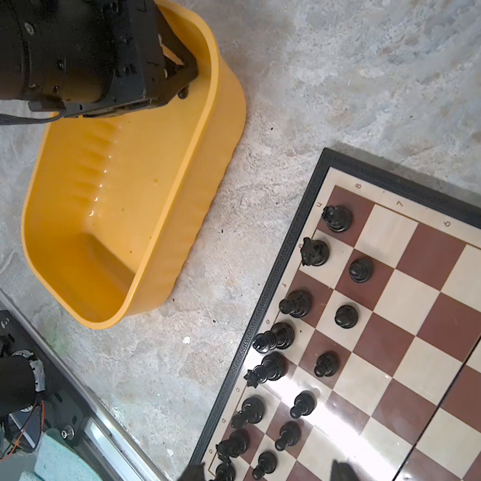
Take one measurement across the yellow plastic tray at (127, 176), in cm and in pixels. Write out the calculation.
Physical size ≈ 16.9 cm
Opposite edges: (47, 128), (211, 201)
Apparent size = sqrt((211 - 47)^2 + (201 - 128)^2) = 180 px
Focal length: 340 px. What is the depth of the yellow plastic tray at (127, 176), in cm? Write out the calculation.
Depth = focal length * physical size / apparent size = 340 * 16.9 / 180 = 31.9 cm
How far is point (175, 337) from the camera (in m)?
0.337
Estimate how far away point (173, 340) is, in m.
0.339
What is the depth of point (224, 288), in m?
0.311
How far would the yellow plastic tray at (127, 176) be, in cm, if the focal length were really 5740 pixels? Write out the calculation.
Depth = focal length * physical size / apparent size = 5740 * 16.9 / 180 = 538.9 cm
